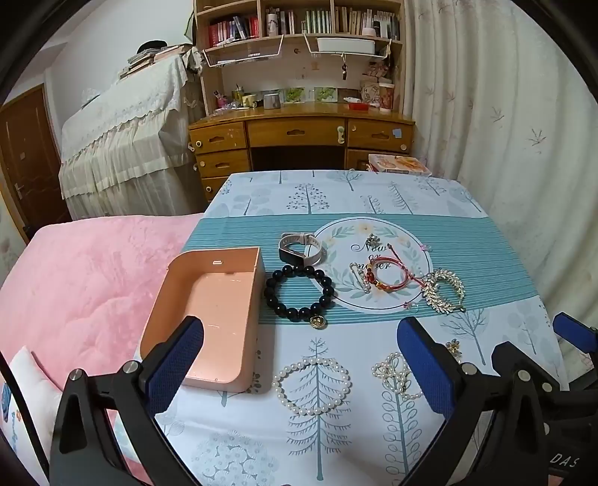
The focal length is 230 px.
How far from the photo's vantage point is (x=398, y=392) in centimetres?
19.4

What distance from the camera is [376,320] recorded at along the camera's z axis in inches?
10.36

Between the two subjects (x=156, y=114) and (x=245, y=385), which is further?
(x=156, y=114)

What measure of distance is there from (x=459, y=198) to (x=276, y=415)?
59.4 cm

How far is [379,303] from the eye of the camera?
28.0 centimetres

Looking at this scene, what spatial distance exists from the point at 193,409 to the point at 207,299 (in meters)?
0.15

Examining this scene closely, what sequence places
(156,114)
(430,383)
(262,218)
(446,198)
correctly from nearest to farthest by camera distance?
(430,383) < (262,218) < (446,198) < (156,114)

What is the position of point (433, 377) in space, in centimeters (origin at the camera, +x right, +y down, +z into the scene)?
(5.2, 4.8, 6.8)

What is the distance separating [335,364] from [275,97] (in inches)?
50.33

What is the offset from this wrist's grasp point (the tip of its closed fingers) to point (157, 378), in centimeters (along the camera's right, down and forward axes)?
(-5.0, 1.0, -6.8)

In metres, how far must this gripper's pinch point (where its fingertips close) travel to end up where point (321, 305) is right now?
0.15

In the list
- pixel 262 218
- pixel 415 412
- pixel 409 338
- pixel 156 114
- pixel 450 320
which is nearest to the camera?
pixel 409 338

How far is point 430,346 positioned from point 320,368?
173mm

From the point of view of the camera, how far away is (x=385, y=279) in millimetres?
308

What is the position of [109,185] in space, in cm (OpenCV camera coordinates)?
(-128.3, -46.2, 112.4)

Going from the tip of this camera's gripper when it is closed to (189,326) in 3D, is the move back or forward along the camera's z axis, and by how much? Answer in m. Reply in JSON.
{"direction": "back", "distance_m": 0.037}

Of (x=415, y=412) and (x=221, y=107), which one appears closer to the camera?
(x=415, y=412)

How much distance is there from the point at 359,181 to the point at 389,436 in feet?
1.67

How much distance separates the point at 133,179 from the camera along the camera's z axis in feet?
3.67

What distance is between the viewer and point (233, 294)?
0.30m

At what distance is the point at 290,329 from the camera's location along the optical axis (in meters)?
0.26

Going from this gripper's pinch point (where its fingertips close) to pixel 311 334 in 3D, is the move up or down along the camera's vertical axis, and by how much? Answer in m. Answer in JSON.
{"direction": "down", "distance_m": 0.059}

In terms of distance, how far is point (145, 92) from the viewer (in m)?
0.89

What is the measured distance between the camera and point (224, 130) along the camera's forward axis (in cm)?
101.8

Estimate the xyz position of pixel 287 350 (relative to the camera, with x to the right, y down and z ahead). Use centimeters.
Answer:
(-1.1, 10.9, 24.4)

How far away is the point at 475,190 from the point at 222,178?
4.022ft

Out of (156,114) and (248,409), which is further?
(156,114)
